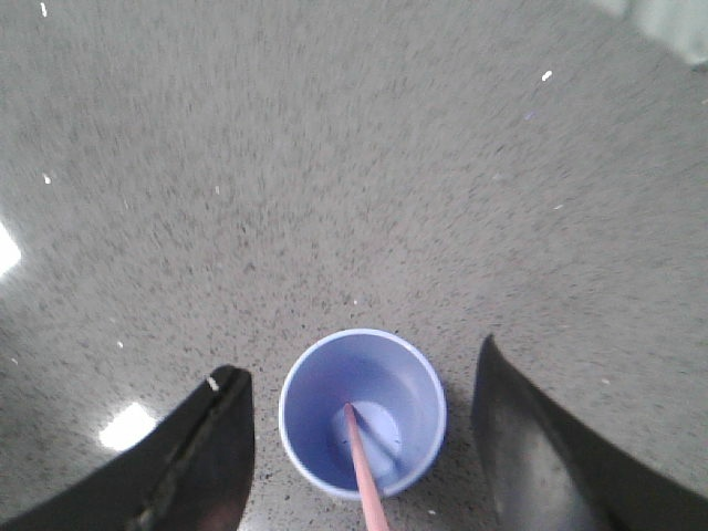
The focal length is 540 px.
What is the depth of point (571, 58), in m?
0.493
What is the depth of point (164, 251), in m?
0.411
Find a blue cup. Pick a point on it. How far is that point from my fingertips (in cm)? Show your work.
Where the fingertips would meet: pixel (364, 402), depth ~ 11.7 cm
Blue cup: pixel (365, 367), depth ~ 30.6 cm
Ahead = object depth - fingertip depth = 30.6 - 11.7 = 18.9 cm
Right of the fingertips ~ 0.5 cm
Down from the fingertips ~ 3.3 cm
Distance = sqrt(ahead**2 + right**2 + down**2) = sqrt(18.9**2 + 0.5**2 + 3.3**2) = 19.2 cm
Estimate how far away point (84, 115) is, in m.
0.472
